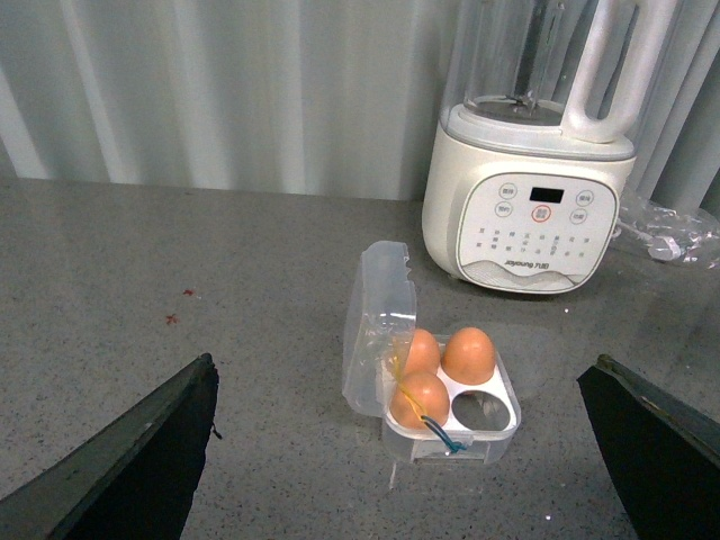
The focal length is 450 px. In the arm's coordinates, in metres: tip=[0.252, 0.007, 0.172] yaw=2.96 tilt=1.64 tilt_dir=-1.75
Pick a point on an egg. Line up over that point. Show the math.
Egg: pixel (468, 357)
Going straight down, the gripper lands: below the picture
Offset right in the picture ≈ 0.078 m
Offset up in the picture ≈ 0.199 m
Picture right, in the arm's axes = (cos(yaw), sin(yaw)) = (cos(2.96), sin(2.96)) = (-0.984, 0.181)
Picture up, in the arm's axes = (-sin(yaw), cos(yaw)) = (-0.181, -0.984)
Move = offset right × picture right + offset up × picture up = 0.078 × (-0.984, 0.181) + 0.199 × (-0.181, -0.984) = (-0.113, -0.182) m
New position = tip + move = (0.252, 0.007) + (-0.113, -0.182) = (0.139, -0.175) m
Distance to move = √((-0.113)² + (-0.182)²) = 0.214 m
Lined up already (within 0.02 m)? 0.214 ≥ 0.02, so no
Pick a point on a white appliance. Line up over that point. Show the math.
White appliance: pixel (529, 171)
Going straight down, the gripper lands: below the picture
Offset right in the picture ≈ 0.150 m
Offset up in the picture ≈ 0.335 m
Picture right, in the arm's axes = (cos(yaw), sin(yaw)) = (cos(2.96), sin(2.96)) = (-0.984, 0.181)
Picture up, in the arm's axes = (-sin(yaw), cos(yaw)) = (-0.181, -0.984)
Move = offset right × picture right + offset up × picture up = 0.150 × (-0.984, 0.181) + 0.335 × (-0.181, -0.984) = (-0.208, -0.302) m
New position = tip + move = (0.252, 0.007) + (-0.208, -0.302) = (0.044, -0.295) m
Distance to move = √((-0.208)² + (-0.302)²) = 0.367 m
Lined up already (within 0.02 m)? 0.367 ≥ 0.02, so no
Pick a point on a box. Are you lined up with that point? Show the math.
Box: pixel (484, 421)
Going straight down, the gripper lands: below the picture
Offset right in the picture ≈ 0.086 m
Offset up in the picture ≈ 0.162 m
Picture right, in the arm's axes = (cos(yaw), sin(yaw)) = (cos(2.96), sin(2.96)) = (-0.984, 0.181)
Picture up, in the arm's axes = (-sin(yaw), cos(yaw)) = (-0.181, -0.984)
Move = offset right × picture right + offset up × picture up = 0.086 × (-0.984, 0.181) + 0.162 × (-0.181, -0.984) = (-0.114, -0.144) m
New position = tip + move = (0.252, 0.007) + (-0.114, -0.144) = (0.138, -0.137) m
Distance to move = √((-0.114)² + (-0.144)²) = 0.184 m
Lined up (within 0.02 m)? 0.184 ≥ 0.02, so no
